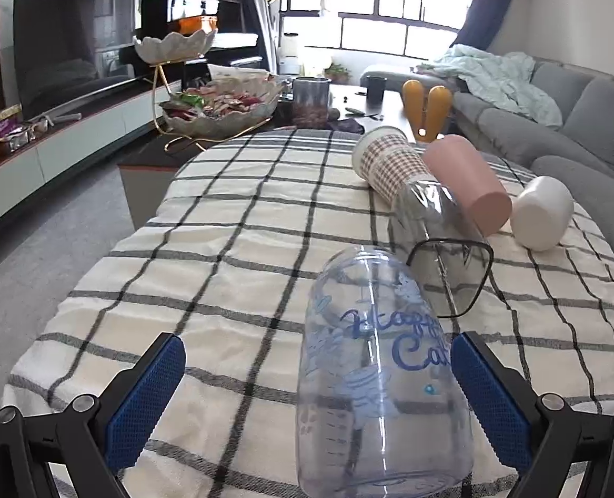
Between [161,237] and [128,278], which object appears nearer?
[128,278]

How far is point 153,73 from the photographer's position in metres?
2.03

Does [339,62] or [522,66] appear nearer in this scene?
[522,66]

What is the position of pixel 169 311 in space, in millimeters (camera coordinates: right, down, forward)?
(-95, 43, 206)

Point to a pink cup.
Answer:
(467, 184)

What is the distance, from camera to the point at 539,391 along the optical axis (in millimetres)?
153

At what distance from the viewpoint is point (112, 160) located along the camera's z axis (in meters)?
1.73

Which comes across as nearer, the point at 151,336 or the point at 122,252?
the point at 151,336

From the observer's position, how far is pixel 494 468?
119 mm

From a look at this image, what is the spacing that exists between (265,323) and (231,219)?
131mm

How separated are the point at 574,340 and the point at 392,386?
19.8cm

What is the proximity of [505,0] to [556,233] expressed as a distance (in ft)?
11.37

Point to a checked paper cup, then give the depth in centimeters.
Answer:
(388,166), 30.3 centimeters

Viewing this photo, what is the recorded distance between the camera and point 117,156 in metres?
1.77

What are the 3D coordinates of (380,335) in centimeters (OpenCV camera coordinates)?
(2.9, 3.5, 12.3)

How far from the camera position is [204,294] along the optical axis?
0.720 feet

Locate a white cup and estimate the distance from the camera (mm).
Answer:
(543, 213), 245 mm

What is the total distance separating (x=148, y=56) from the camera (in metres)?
0.54

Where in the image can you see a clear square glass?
(443, 245)

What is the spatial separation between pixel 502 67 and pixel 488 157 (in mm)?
2194

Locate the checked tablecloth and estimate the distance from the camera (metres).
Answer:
(227,255), 0.255 metres

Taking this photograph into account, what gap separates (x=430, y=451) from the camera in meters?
0.09
